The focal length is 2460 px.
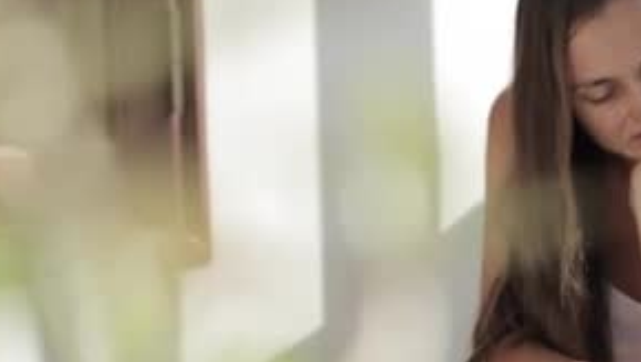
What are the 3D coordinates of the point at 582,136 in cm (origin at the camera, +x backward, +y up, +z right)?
(-296, 5, 32)

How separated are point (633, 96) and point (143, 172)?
2.22 metres

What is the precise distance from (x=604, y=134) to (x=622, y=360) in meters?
0.28

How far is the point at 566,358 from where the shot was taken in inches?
105

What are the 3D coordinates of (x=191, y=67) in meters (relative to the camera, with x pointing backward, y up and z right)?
(-0.55, 0.03, -0.03)

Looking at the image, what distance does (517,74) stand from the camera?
2891mm

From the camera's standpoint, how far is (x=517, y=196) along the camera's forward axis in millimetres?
2975

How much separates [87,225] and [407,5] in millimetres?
3228

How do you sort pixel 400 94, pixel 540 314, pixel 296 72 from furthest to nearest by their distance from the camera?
pixel 296 72 → pixel 540 314 → pixel 400 94

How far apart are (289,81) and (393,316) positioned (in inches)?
119

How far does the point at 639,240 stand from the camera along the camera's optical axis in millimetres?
2941

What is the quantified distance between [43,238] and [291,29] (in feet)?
0.35

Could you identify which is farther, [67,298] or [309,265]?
[309,265]

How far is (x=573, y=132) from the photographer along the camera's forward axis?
2.92 meters

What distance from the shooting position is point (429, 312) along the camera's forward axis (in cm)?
52

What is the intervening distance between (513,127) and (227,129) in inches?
25.4

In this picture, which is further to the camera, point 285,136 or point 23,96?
point 285,136

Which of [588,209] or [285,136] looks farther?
[285,136]

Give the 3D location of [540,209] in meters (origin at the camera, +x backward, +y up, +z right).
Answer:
(-2.65, -0.03, 0.24)

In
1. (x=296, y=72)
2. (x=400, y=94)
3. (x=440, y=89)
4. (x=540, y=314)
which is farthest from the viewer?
(x=296, y=72)

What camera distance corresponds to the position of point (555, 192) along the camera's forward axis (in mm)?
3013

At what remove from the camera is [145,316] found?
51 cm

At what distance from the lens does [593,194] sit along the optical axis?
3.02m
